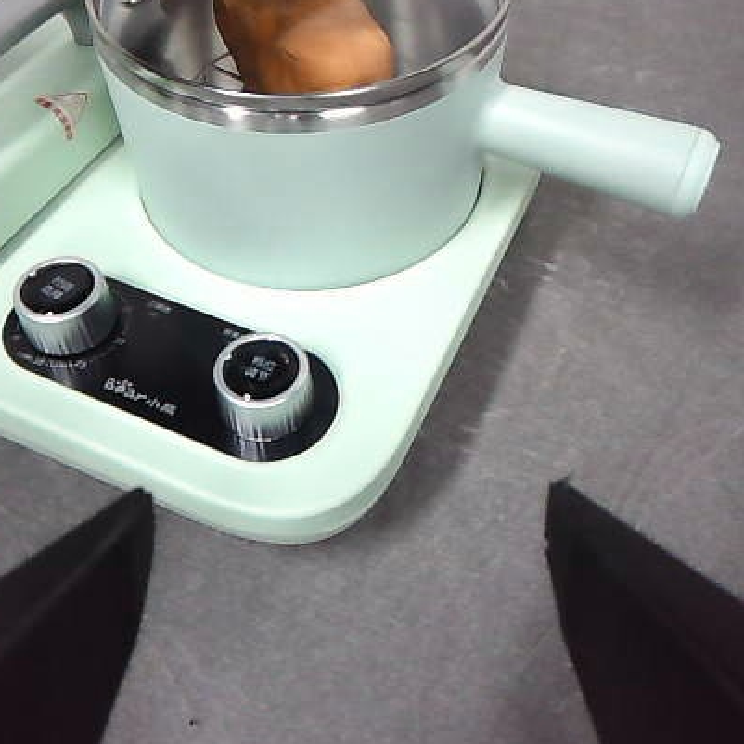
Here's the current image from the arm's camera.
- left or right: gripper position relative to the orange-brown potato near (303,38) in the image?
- Right
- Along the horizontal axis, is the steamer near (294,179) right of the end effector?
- No
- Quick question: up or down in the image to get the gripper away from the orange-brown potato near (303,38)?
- Down
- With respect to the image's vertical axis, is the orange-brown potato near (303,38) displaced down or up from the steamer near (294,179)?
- Up
